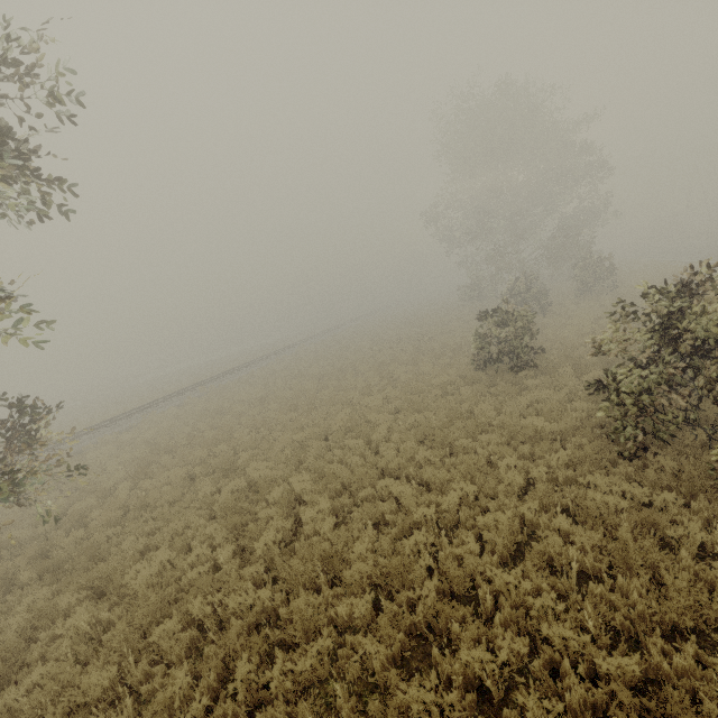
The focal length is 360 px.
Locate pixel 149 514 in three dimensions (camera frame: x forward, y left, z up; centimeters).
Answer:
(1064, 620, -461)

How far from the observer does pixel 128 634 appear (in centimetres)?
605

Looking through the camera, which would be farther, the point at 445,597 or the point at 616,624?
the point at 445,597

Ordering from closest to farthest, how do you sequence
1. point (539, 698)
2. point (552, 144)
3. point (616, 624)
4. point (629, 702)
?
point (629, 702)
point (539, 698)
point (616, 624)
point (552, 144)

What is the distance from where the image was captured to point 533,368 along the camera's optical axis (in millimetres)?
14141

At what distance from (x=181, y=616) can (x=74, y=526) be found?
24.8 feet

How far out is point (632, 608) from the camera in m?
4.70

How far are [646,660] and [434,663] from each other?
2.49 m

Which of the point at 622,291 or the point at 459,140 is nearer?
the point at 622,291

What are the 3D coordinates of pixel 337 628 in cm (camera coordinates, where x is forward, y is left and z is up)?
(569, 35, -428)

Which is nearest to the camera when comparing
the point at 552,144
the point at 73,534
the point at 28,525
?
the point at 73,534

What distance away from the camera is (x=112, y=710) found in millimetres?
5055

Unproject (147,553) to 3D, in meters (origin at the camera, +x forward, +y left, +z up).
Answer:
(8.62, 5.08, -4.67)

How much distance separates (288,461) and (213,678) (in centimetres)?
677

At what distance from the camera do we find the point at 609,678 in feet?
13.3

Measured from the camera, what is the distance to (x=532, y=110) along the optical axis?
92.0 ft

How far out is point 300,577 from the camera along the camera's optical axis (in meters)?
6.43

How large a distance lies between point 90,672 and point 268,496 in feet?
14.7

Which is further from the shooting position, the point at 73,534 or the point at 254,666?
the point at 73,534

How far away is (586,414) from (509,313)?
5346mm

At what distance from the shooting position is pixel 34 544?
10859mm
